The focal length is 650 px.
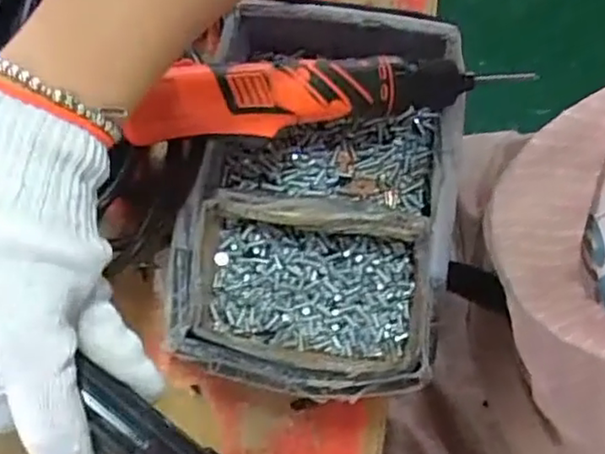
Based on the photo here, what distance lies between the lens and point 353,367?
40.4cm

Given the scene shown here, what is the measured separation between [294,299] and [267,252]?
0.04 m

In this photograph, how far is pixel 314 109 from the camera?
1.361ft

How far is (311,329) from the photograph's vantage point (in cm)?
44.7

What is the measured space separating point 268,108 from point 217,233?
102mm

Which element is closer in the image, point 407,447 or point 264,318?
point 264,318

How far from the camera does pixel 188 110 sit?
39.7 centimetres

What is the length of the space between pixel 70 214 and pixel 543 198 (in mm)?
201

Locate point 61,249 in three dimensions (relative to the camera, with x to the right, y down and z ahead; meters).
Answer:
(-0.092, 0.009, 0.255)

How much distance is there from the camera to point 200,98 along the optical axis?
39.6cm

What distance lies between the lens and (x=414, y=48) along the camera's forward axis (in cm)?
49.0

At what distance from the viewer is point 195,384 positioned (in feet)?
1.49

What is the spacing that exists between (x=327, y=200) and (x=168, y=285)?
0.411 feet

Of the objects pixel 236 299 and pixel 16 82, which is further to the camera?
pixel 236 299

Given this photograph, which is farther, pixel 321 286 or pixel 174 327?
pixel 321 286

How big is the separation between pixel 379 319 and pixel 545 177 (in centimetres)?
18.9

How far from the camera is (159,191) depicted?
499mm

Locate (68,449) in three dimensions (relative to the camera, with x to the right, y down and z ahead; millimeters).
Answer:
(-92, 88, 263)

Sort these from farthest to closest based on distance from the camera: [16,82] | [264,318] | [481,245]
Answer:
[481,245], [264,318], [16,82]

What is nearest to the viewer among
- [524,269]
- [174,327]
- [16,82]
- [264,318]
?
[16,82]

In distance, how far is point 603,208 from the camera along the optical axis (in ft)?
0.90

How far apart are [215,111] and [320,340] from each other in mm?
167

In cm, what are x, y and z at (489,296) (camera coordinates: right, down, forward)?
(13.0, 4.8, 45.0)
